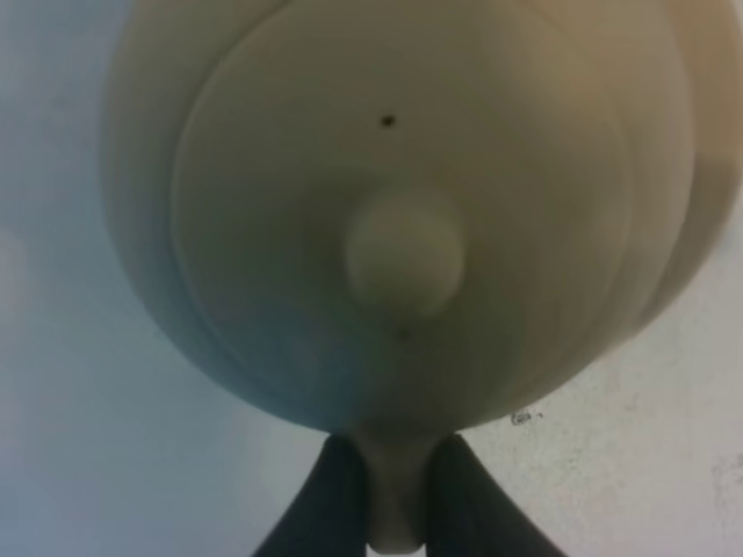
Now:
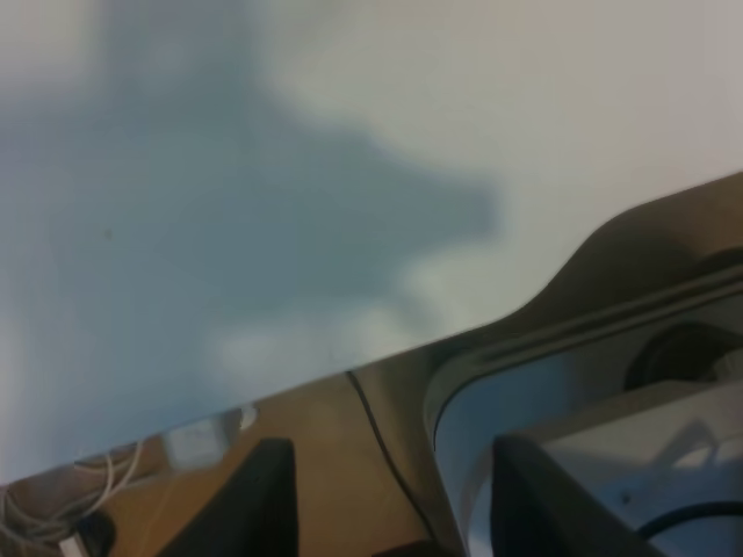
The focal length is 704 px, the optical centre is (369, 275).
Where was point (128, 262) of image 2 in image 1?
out of view
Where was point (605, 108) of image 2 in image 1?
out of view
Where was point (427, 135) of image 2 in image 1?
out of view
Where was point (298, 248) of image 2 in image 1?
out of view
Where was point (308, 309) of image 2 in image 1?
out of view
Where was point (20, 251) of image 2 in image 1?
out of view
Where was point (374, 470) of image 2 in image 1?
out of view
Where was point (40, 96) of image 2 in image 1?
out of view
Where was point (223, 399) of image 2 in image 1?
out of view
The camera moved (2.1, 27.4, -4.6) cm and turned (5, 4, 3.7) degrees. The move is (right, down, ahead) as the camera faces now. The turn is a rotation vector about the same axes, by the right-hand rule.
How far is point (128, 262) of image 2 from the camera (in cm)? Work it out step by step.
In image 1: out of view, so can't triangulate
Estimated depth ≈ 27.8 cm
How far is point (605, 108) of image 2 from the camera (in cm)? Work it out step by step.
In image 1: out of view, so can't triangulate
Estimated depth ≈ 27.3 cm
